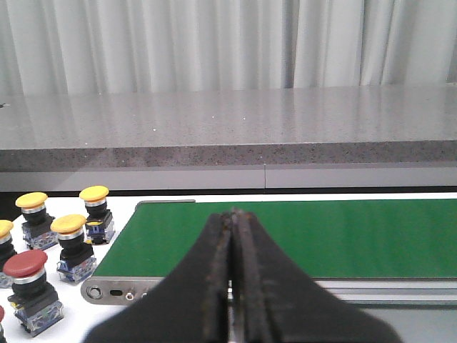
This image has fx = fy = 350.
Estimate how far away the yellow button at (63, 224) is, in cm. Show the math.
Actual size ~ 3.6 cm
Edges: (51, 224), (83, 224)
Size in the image = 83 - 51 = 32 px
Depth = focal length * actual size / size in the image = 350 * 3.6 / 32 = 39.4 cm
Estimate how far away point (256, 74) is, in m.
1.096
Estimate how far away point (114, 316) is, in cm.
6.1
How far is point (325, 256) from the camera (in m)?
0.335
